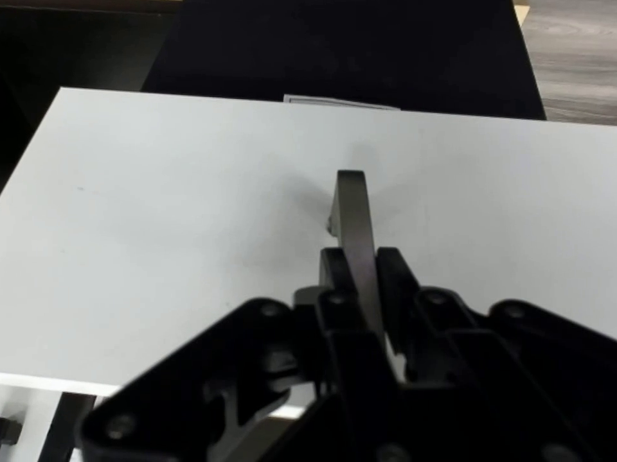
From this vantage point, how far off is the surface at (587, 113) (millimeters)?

1874 millimetres from the camera.

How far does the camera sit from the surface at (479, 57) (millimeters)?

The depth is 428 millimetres.

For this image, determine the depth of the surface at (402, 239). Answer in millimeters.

The camera is 212 millimetres from the surface at (402, 239).

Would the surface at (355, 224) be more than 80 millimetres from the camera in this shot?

yes

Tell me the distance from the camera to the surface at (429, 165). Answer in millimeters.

About 241 millimetres from the camera.

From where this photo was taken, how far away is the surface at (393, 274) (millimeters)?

About 150 millimetres from the camera.

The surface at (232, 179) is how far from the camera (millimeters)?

Roughly 226 millimetres from the viewpoint.

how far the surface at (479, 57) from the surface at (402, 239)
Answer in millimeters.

Just about 288 millimetres.

